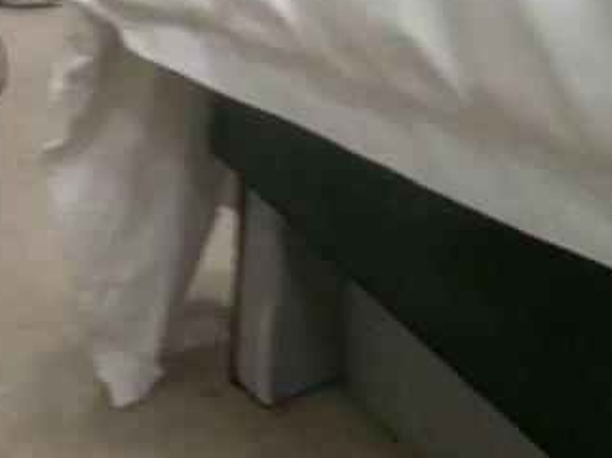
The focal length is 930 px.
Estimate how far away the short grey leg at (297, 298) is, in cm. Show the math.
True size ~ 10.8 cm
Edges: (232, 298), (343, 298)
Size in pixels = 343 - 232 = 111 px
Depth = focal length * true size / size in pixels = 930 * 10.8 / 111 = 90.5 cm
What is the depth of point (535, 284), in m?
0.53
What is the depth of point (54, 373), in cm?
92.8
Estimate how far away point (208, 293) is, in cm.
106.3
